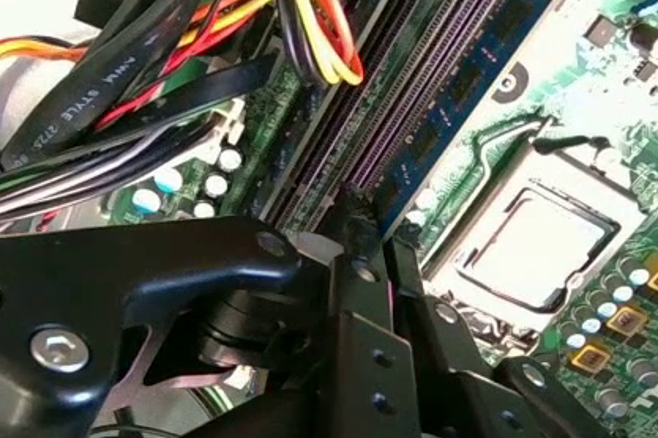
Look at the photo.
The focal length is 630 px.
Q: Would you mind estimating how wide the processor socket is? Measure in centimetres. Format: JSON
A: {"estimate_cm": 5.5}
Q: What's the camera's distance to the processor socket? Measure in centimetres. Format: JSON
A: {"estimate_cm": 18.5}
